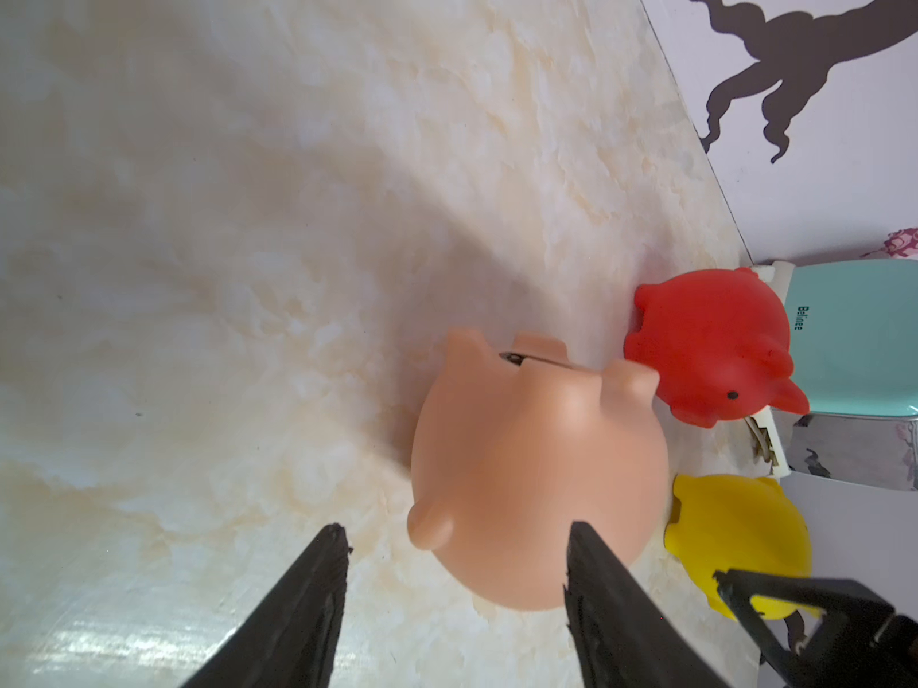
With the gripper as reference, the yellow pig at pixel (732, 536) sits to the right.
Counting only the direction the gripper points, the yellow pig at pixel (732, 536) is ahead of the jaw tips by 16.3cm.
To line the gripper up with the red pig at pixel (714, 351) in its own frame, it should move 18.6cm to the right and 4.9cm down.
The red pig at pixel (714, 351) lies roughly 26.1cm from the fingertips.
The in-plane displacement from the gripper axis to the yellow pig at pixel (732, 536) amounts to 24.6cm to the right and 21.7cm down.
